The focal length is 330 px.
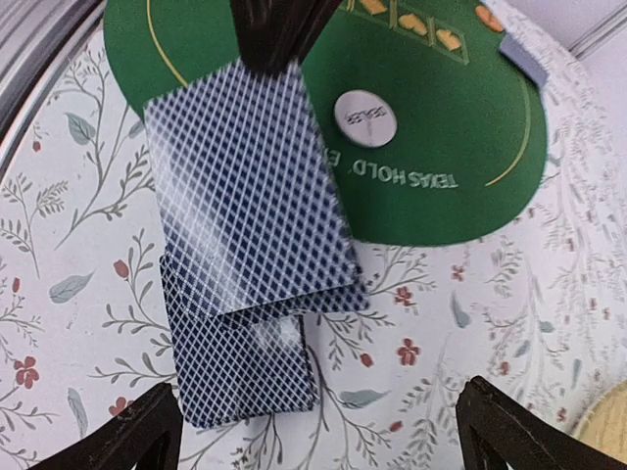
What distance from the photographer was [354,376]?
0.590 feet

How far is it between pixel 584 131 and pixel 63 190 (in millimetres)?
593

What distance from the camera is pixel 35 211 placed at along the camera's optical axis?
148 mm

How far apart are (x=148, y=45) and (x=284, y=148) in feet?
0.611

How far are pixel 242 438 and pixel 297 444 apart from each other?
0.031 metres

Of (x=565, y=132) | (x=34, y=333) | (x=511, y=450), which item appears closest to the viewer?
(x=511, y=450)

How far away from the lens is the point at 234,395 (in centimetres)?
14.0

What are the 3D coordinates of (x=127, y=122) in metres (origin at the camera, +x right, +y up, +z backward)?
(-0.117, 0.069, -0.179)

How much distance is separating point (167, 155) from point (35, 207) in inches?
4.84

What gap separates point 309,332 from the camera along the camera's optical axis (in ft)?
0.589

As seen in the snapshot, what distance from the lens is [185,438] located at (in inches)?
5.68

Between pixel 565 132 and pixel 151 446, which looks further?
pixel 565 132

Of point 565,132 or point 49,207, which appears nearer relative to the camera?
point 49,207

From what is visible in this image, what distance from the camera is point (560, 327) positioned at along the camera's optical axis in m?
0.244

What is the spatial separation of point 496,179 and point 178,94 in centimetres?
25.4

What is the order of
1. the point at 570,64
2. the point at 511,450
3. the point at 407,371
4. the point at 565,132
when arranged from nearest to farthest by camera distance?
1. the point at 511,450
2. the point at 407,371
3. the point at 565,132
4. the point at 570,64

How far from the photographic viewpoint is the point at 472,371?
0.204 m

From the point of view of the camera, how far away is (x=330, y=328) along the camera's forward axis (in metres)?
0.184

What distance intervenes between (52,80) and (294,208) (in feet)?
0.718

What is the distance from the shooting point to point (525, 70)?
324 millimetres

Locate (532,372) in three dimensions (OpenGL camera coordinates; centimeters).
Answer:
(18.1, -11.6, -22.0)

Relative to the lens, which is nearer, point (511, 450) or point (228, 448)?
point (511, 450)

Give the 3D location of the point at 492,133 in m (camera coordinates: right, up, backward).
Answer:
(0.165, 0.092, -0.272)
